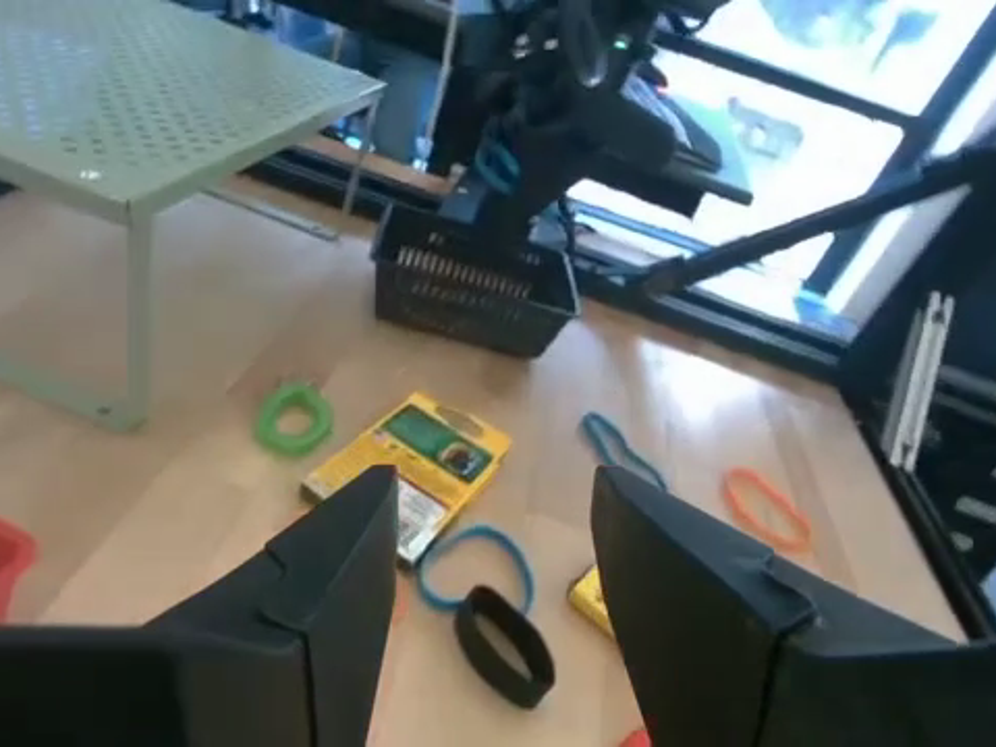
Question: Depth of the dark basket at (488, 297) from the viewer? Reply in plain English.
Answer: Its depth is about 47.2 cm.

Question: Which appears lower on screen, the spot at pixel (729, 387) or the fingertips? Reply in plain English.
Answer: In the image, the fingertips appear lower than the spot at pixel (729, 387).

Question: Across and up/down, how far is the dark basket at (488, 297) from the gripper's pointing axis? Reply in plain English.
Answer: Move 2.8 cm to the right and 5.1 cm down.

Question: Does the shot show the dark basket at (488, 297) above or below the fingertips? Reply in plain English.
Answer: The dark basket at (488, 297) appears above the fingertips in the shot.

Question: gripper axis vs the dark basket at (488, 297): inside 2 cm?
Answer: no

